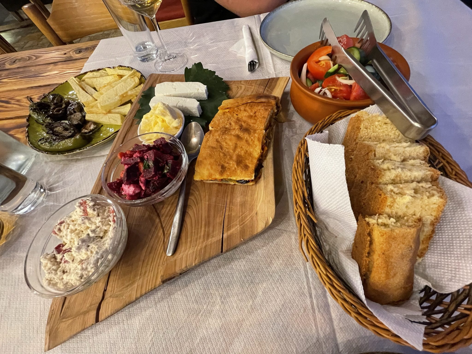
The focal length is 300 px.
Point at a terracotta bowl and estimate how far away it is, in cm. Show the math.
Location: (324, 103)
Edges: (290, 98), (408, 65)
Span in the image = √((408 - 290)² + (98 - 65)²) = 123 px
Physical span ≈ 15.4 cm
Depth = focal length × physical span / span in the image = 300 × 15.4 / 123 = 37.6 cm
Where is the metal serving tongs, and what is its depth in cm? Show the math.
Location: (396, 82)
Edges: (325, 18), (427, 134)
Span in the image = √((427 - 325)² + (134 - 18)²) = 154 px
Physical span ≈ 16.3 cm
Depth = focal length × physical span / span in the image = 300 × 16.3 / 154 = 31.8 cm
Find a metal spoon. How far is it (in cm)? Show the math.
Location: (192, 153)
Edges: (170, 255), (195, 122)
Span in the image = √((195 - 170)² + (255 - 122)²) = 135 px
Physical span ≈ 18.5 cm
Depth = focal length × physical span / span in the image = 300 × 18.5 / 135 = 41.1 cm
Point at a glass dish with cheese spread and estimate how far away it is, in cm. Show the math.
Location: (76, 246)
Edges: (31, 290), (118, 205)
Span in the image = √((118 - 31)² + (290 - 205)²) = 122 px
Physical span ≈ 12.3 cm
Depth = focal length × physical span / span in the image = 300 × 12.3 / 122 = 30.2 cm
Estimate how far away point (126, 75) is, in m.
0.509
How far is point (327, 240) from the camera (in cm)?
30.0
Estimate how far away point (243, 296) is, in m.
0.300
